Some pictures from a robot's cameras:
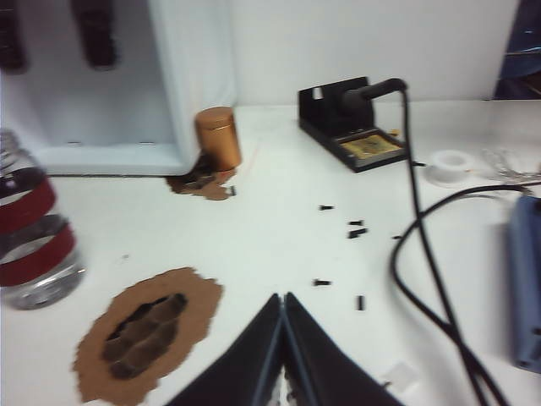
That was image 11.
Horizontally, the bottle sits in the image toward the left.
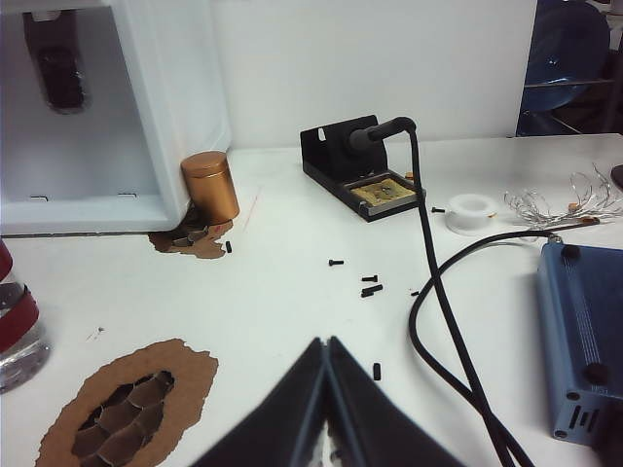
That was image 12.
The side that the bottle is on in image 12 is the left.
